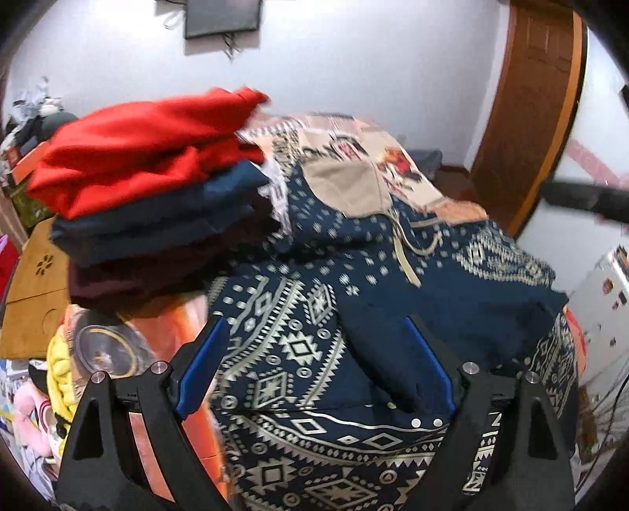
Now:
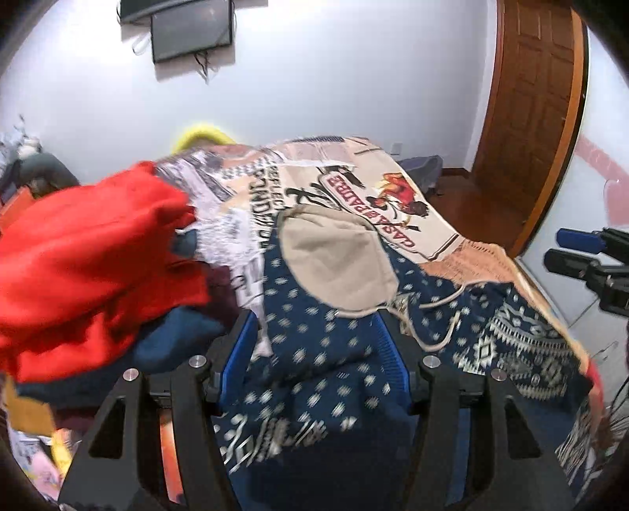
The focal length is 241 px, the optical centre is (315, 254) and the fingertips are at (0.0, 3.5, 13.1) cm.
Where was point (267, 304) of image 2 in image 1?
[292, 203]
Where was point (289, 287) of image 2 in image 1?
[308, 197]
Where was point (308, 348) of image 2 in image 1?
[323, 225]
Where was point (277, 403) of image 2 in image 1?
[293, 272]
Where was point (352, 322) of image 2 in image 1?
[356, 220]
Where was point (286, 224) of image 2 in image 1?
[305, 165]
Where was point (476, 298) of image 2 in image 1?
[455, 229]
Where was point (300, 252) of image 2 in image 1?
[317, 179]
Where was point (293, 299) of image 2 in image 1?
[311, 204]
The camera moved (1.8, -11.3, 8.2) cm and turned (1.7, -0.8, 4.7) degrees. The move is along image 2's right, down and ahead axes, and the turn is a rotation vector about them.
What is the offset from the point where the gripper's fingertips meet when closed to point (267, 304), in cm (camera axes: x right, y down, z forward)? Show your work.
Same point in image 1: (292, 203)
Lens distortion: small
Without the rotation = (292, 203) rotated by (-1.7, 0.8, -4.7) degrees = (292, 212)
Disparity in y = 212 - 304 = -92 px
Pixels from centre = 212 - 254 = -42 px
Depth = (focal length · move down - pixels from centre · move ahead) / disparity = (241 · (-11.3) - (-42) · 8.2) / (-92) = (-2723.3 - (-344.4)) / (-92) = -2378.9 / (-92) = 25.9 cm
Right of the camera ≈ -5.2 cm
Down from the camera ≈ 5.6 cm
From the fingertips = (right, down, depth) - fingertips = (-5.2, 5.6, 25.9) - (0.0, 3.5, 13.1) = (-5.2, 2.1, 12.8) cm
If I closed now, would that point be between the fingertips? no
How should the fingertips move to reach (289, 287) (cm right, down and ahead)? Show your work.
Same point in image 1: (308, 197)
Lens distortion: small
Without the rotation = (308, 197) rotated by (-1.7, 0.8, -4.7) degrees = (307, 205)
Disparity in y = 205 - 287 = -82 px
Pixels from centre = 205 - 254 = -49 px
Depth = (focal length · move down - pixels from centre · move ahead) / disparity = (241 · (-11.3) - (-49) · 8.2) / (-82) = (-2723.3 - (-401.8)) / (-82) = -2321.5 / (-82) = 28.3 cm
Right of the camera = (x - centre x) · depth / focal length = (289 - 315) · 28.3 / 241 = -3.1 cm
Down from the camera = (y - centre y) · depth / focal length = (287 - 254) · 28.3 / 241 = 3.9 cm
From the fingertips = (right, down, depth) - fingertips = (-3.1, 3.9, 28.3) - (0.0, 3.5, 13.1) = (-3.1, 0.4, 15.2) cm
If I closed now, would that point be between the fingertips? no
